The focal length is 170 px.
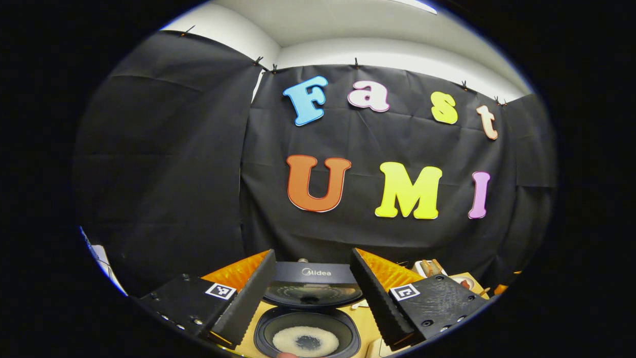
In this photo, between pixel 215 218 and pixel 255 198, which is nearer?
pixel 215 218

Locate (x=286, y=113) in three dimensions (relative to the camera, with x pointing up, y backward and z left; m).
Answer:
(0.413, -0.831, 0.175)

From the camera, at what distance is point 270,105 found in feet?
2.719

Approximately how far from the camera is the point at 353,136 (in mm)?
765

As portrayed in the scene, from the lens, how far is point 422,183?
680mm

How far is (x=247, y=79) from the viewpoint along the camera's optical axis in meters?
0.720

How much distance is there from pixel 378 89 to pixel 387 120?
22.8cm

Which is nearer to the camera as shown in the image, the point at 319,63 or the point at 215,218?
the point at 215,218

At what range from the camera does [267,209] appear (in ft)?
2.569

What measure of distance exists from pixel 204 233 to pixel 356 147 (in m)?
0.878

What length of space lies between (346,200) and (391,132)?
448mm

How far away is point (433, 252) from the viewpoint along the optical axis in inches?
24.14

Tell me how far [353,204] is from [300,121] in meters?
0.547

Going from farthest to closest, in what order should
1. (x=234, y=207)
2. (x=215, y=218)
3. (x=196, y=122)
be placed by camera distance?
(x=234, y=207)
(x=215, y=218)
(x=196, y=122)

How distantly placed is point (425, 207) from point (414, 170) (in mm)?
215

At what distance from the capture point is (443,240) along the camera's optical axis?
1.976ft

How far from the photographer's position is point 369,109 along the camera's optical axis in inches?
29.75

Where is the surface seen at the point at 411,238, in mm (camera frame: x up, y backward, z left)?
(-333, -659, -459)

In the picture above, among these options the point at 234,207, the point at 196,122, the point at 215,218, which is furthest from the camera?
the point at 234,207

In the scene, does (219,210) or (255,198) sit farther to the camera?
(255,198)

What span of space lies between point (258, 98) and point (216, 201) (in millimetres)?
703

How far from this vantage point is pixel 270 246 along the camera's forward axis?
801mm

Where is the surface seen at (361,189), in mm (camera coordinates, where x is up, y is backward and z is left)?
(-56, -739, -203)
